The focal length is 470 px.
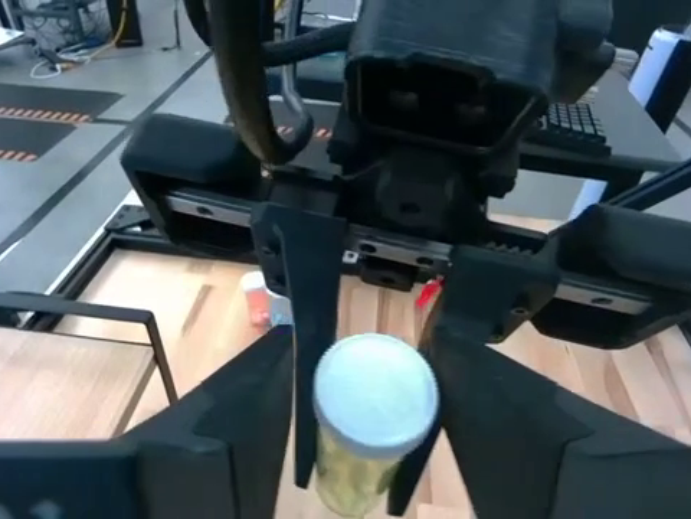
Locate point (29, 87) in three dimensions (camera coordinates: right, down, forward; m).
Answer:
(-2.201, -1.198, 3.117)

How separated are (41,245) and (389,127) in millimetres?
2164

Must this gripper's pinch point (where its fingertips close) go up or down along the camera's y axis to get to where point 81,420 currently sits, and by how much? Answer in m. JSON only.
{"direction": "down", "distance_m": 0.076}

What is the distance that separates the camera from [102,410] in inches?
10.81

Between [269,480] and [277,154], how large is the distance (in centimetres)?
7.9

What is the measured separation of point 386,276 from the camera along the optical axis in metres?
0.178

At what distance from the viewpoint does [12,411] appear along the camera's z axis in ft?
0.878

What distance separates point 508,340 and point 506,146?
17.52 inches

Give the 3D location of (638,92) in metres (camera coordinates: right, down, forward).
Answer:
(0.926, -0.527, 1.517)

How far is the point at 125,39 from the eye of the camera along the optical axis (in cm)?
387.0

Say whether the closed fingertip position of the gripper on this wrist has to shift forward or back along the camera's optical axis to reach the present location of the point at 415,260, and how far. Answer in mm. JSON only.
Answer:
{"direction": "forward", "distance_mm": 52}

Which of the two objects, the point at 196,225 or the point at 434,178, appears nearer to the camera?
the point at 434,178

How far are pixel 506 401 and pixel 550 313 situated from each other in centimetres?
12.3

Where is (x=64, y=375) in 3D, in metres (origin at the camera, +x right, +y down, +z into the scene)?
(-0.182, 0.075, 0.290)

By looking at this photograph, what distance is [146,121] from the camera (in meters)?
0.148

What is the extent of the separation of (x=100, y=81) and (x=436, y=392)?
12.707ft

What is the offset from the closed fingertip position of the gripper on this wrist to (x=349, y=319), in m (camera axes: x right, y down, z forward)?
(-0.001, 0.050, 0.435)

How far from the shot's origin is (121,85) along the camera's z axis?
3.227 metres

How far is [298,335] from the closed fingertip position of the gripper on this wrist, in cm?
3.4

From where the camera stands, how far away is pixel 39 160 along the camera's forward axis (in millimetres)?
2403

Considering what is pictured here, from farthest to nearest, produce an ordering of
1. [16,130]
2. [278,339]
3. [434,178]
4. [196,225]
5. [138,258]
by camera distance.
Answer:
[16,130]
[138,258]
[196,225]
[434,178]
[278,339]

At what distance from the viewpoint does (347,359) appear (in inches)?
4.01

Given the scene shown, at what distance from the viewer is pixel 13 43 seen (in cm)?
347.0

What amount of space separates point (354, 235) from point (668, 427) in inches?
18.40

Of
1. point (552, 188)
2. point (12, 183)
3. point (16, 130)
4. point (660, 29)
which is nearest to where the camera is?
point (660, 29)

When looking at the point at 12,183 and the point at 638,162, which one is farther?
the point at 12,183
